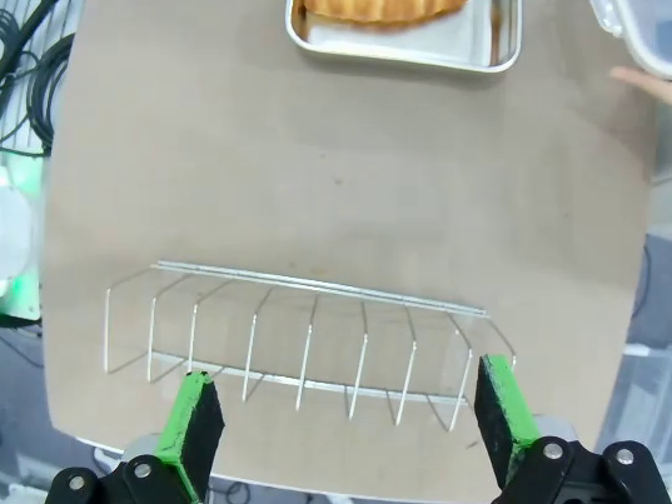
- Camera distance of the surface at 665,340 (millimetres)? Just the number.
= 1270
- Is the separation between the surface at 334,479 and the camera under 170 mm? Return a boolean.
= False
- Work out how far the surface at 508,252 is from the camera's viewpoint. (Unit: millimetres) Just the number.
= 387
- depth from camera for the surface at 483,490
(Unit: millimetres) Just the number.
= 409
- What's the z-distance of the surface at 406,452 from the camera (millimetres)? Just the number.
= 406
- Estimate depth: the surface at 305,388. (Unit: millimetres) Just the number.
= 404
- The surface at 9,293 is how far from the camera (millimetres)? Just the number.
= 541
